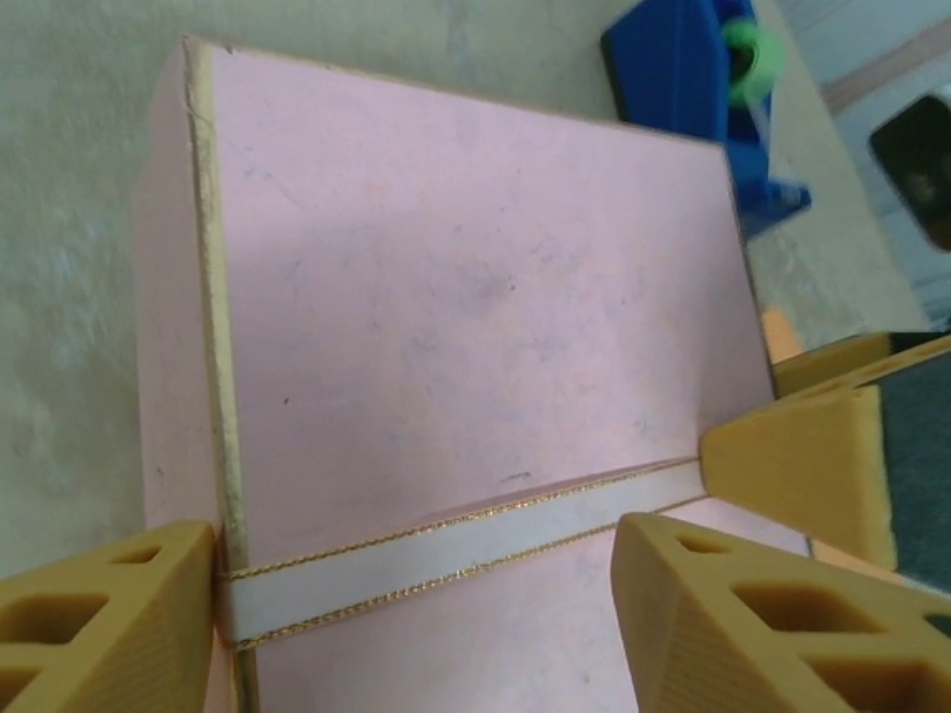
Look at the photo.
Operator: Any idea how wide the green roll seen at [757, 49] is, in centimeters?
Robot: 2.6 centimeters
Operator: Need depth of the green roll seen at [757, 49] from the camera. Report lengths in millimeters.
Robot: Roughly 345 millimeters.
